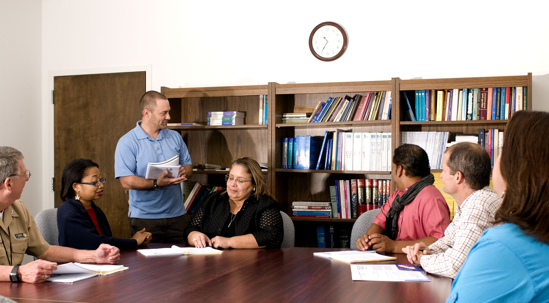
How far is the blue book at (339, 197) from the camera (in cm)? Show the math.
Edge pixels: (337, 180), (341, 218)
Real size ≈ 32.7 cm
Size in pixels = √((341 − 337)² + (218 − 180)²) = 38 px
Focal length ≈ 450 px
Depth = focal length × real size ÷ size in pixels = 450 × 32.7 ÷ 38 = 387.2 cm
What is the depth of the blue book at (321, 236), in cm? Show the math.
Edge pixels: (320, 225), (321, 247)
Real size ≈ 19.3 cm
Size in pixels = √((321 − 320)² + (247 − 225)²) = 22 px
Depth = focal length × real size ÷ size in pixels = 450 × 19.3 ÷ 22 = 394.8 cm
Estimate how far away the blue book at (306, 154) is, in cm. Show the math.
Edge pixels: (308, 135), (308, 169)
Real size ≈ 28.9 cm
Size in pixels = 169 − 135 = 34 px
Depth = focal length × real size ÷ size in pixels = 450 × 28.9 ÷ 34 = 382.5 cm
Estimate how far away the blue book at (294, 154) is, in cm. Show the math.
Edge pixels: (294, 137), (294, 168)
Real size ≈ 27.5 cm
Size in pixels = 168 − 137 = 31 px
Depth = focal length × real size ÷ size in pixels = 450 × 27.5 ÷ 31 = 399.2 cm
